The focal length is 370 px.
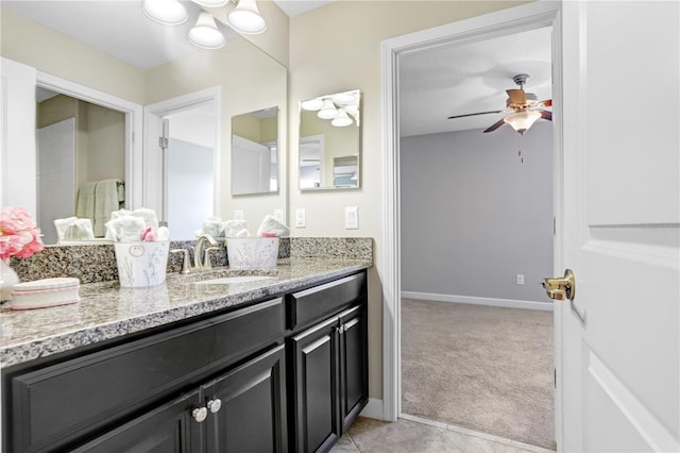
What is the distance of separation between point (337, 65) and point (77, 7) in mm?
1257

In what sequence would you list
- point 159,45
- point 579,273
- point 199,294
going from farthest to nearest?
point 159,45
point 199,294
point 579,273

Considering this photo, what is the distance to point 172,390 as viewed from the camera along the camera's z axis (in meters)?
0.85

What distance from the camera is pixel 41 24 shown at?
3.65ft

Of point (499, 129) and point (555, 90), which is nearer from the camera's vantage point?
point (555, 90)

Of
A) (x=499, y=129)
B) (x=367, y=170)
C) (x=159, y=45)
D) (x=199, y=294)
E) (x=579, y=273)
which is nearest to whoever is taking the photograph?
(x=579, y=273)

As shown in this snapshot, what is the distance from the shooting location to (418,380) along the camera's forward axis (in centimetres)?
248

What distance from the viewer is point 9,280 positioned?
841 mm

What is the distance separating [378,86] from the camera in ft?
6.53

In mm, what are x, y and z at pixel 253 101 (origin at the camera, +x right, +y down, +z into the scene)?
(-486, -701, 2055)

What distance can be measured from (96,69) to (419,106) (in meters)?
3.35

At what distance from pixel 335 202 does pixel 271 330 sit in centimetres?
105

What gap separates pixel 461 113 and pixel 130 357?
4.27m

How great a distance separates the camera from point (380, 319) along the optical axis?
199cm

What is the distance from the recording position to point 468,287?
16.1 ft

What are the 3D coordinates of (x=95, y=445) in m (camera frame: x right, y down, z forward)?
(-0.46, 0.41, 0.69)

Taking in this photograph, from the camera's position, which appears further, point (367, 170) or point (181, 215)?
point (367, 170)

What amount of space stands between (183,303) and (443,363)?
7.87 feet

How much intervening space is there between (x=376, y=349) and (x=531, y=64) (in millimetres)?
2645

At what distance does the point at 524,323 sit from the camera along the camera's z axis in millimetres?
3912

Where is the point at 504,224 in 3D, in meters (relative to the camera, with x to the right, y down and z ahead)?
(2.11, -0.02, 4.70)

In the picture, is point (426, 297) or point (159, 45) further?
point (426, 297)

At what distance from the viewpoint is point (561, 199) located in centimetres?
158
